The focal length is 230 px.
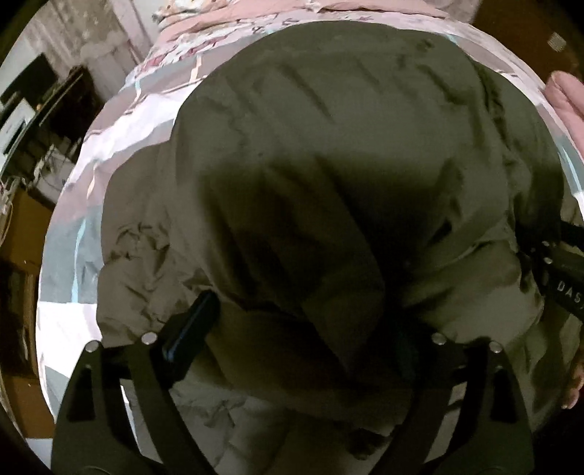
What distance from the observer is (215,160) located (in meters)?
0.092

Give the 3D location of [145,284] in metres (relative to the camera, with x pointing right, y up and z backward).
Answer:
(-0.102, -0.036, -0.128)

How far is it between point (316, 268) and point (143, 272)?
0.122 metres

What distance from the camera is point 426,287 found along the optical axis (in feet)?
0.279

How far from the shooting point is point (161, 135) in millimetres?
274

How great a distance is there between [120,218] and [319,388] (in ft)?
0.589

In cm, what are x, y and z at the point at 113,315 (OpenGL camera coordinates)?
(-13.4, -6.2, -11.9)

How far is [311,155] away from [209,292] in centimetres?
8.0

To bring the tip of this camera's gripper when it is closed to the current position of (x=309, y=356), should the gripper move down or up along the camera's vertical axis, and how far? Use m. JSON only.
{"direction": "down", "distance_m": 0.023}

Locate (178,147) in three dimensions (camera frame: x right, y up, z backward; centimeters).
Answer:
(-5.9, 4.4, -10.0)

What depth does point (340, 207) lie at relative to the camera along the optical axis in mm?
83

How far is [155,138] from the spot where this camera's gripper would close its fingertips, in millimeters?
309

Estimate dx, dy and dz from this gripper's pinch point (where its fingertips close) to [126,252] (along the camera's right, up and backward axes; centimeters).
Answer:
(-12.6, 2.0, -0.5)

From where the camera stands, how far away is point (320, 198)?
0.084m

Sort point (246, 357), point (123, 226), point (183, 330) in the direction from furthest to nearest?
point (123, 226), point (246, 357), point (183, 330)

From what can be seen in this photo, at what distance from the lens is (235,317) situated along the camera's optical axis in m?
0.106

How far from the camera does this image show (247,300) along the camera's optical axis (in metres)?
0.099

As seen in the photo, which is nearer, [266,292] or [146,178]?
[266,292]

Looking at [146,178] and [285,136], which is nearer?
[285,136]

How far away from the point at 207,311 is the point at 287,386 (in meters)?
0.052

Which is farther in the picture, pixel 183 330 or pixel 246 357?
pixel 246 357

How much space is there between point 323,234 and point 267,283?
0.032 meters

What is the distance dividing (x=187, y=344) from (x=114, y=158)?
0.383m

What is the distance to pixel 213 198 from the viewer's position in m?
0.093

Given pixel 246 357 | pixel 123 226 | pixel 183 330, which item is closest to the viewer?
pixel 183 330

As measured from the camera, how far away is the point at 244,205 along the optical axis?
91mm

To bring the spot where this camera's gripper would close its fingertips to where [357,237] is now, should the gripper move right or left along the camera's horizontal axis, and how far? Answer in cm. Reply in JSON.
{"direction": "right", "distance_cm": 2.5}
